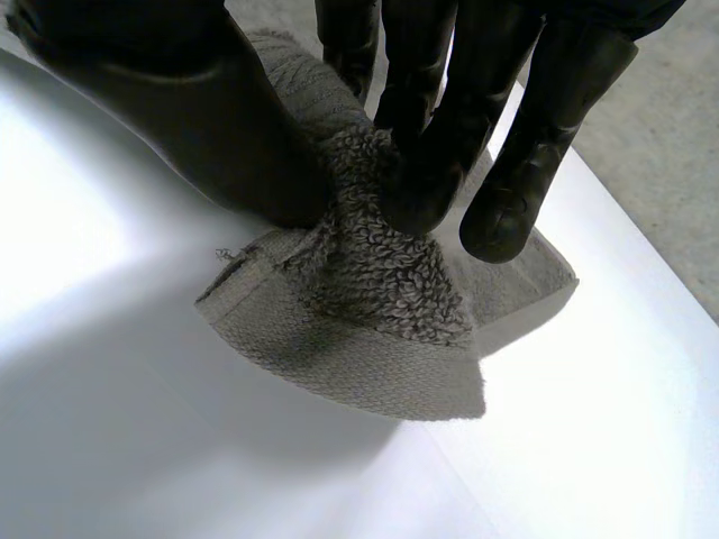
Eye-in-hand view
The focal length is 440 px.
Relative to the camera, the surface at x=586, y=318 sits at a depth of 39.9 centimetres.
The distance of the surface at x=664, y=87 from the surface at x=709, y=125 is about 7.0 centimetres.
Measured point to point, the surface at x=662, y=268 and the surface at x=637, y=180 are 12.4 centimetres apart.
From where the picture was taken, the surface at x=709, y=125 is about 53.1 centimetres away.
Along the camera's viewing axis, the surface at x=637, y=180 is 59.5 centimetres out.
